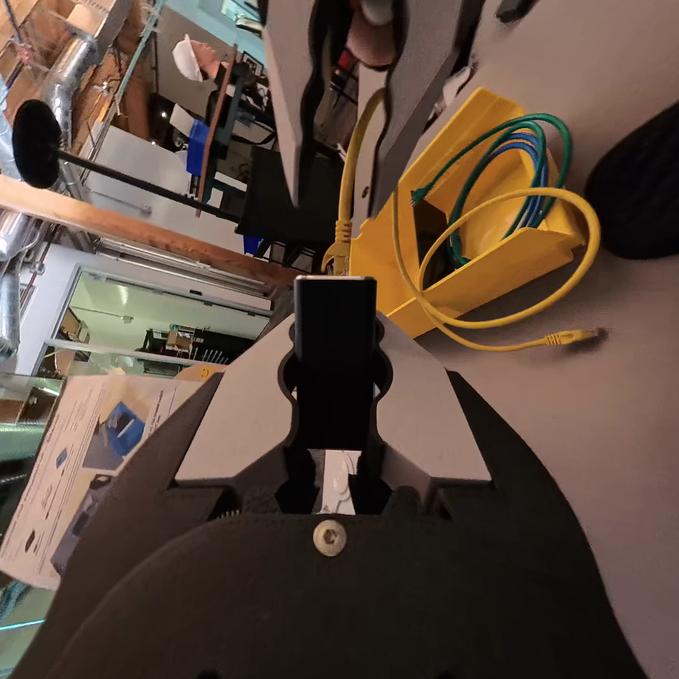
How far is the spot at <381, 425> from me, looking through this camera? A rough figure will do. -> About 0.08 m
Say how far the black switch at <335, 352> is from the spot at <427, 653>. A rough figure will do. -> About 0.07 m
From this vantage point, how far off is the black switch at <335, 352>? A rough figure will do. -> About 0.10 m
Estimate the distance between the camera and the spot at <350, 573>. A rough figure will do. -> About 0.05 m
Quick one: the spot at <272, 522> nearer the lens than the spot at <646, 377>? -> Yes
Between the spot at <69, 505> and the spot at <427, 653>, which is nearer the lens? -> The spot at <427, 653>
How far from the spot at <350, 573> is the spot at <514, 58>? A rough figure will do. -> About 0.64 m
